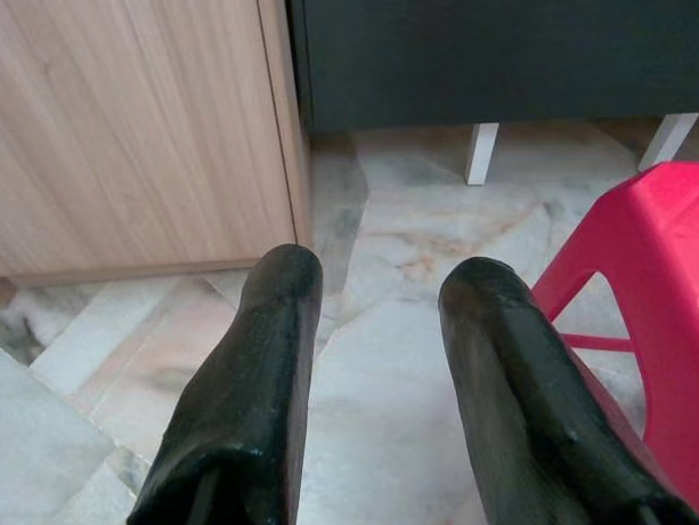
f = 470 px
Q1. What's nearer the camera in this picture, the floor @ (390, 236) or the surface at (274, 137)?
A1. surface at (274, 137)

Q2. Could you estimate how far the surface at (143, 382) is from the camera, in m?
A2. 0.737

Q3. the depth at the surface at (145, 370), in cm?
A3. 75.0

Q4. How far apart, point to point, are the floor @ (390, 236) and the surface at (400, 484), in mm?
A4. 466

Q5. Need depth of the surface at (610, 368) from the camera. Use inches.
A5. 28.2

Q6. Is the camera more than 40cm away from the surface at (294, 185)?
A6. Yes.

